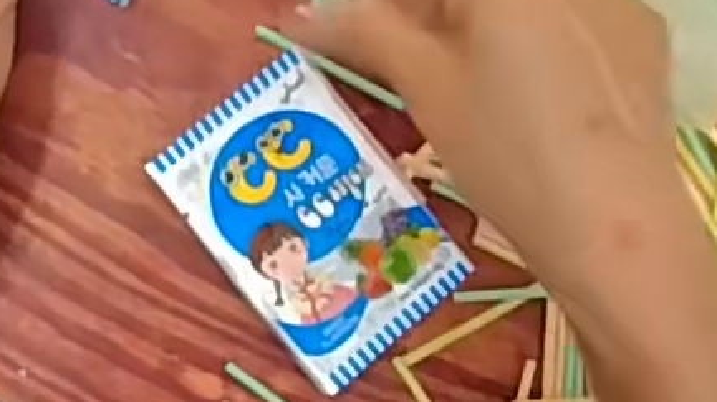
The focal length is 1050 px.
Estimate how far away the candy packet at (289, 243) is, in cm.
38.0
